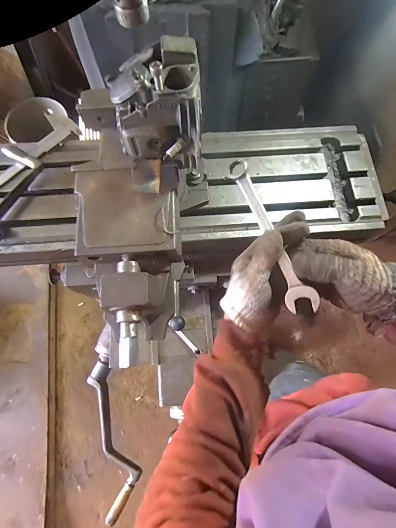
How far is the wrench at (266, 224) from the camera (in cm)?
34.1
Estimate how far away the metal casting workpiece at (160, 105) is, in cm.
33.9
